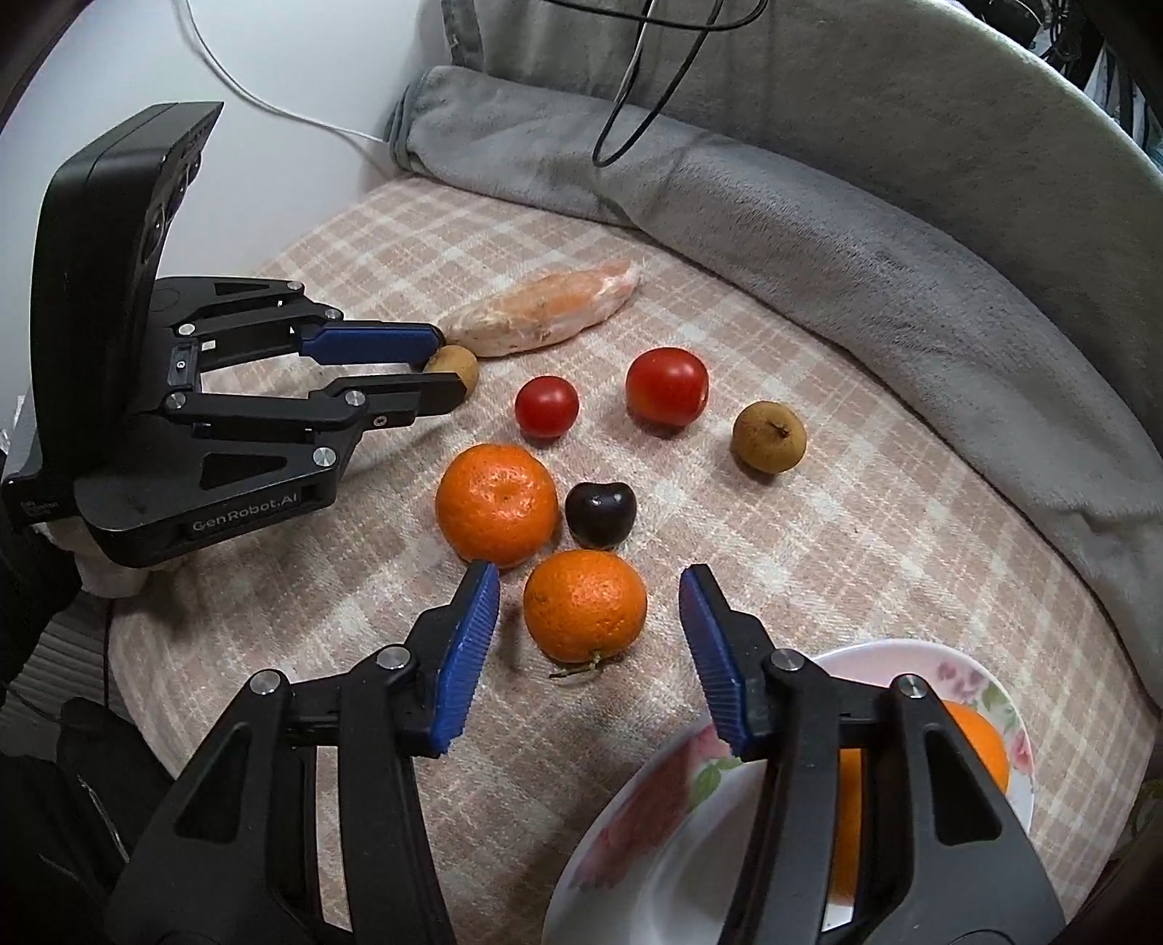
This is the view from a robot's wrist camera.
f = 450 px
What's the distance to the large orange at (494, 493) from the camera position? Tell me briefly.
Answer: From the lens, the large orange at (494, 493) is about 135 mm away.
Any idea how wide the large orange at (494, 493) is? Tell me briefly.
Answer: A gripper closing on the large orange at (494, 493) needs an opening of about 39 mm.
